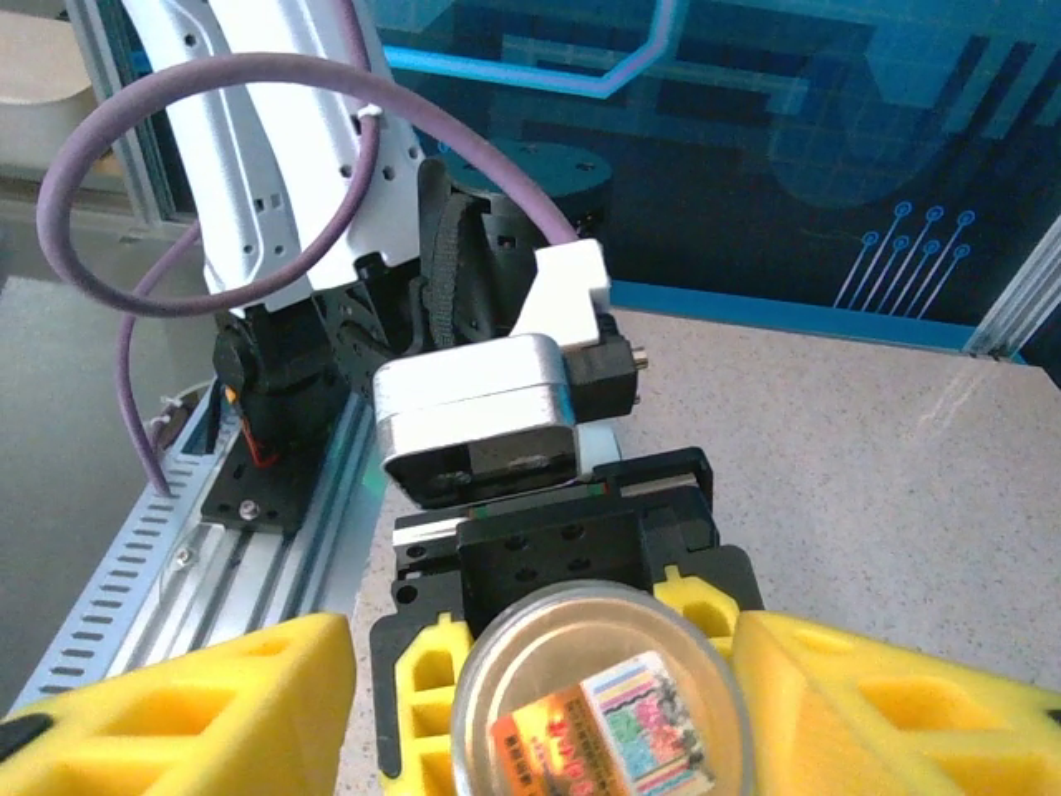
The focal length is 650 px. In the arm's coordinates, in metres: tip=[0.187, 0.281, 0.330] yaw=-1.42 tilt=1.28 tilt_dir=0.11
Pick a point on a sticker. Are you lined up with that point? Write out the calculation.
Sticker: pixel (617, 733)
Where the gripper would land if lowered straight down: (531, 679)
Offset right in the picture: about 0.013 m
Offset up in the picture: about -0.007 m
Picture right, in the arm's axes = (cos(yaw), sin(yaw)) = (cos(-1.42), sin(-1.42)) = (0.150, -0.989)
Picture up, in the arm's axes = (-sin(yaw), cos(yaw)) = (0.989, 0.150)
Move = offset right * picture right + offset up * picture up = 0.013 * (0.150, -0.989) + (-0.007) * (0.989, 0.150) = (-0.005, -0.014) m
Target = tip + move = (0.187, 0.281) + (-0.005, -0.014) = (0.182, 0.267) m
Length of the move = sqrt((-0.005)^2 + (-0.014)^2) = 0.015 m
Lined up (within 0.02 m)? 0.015 < 0.02, so yes
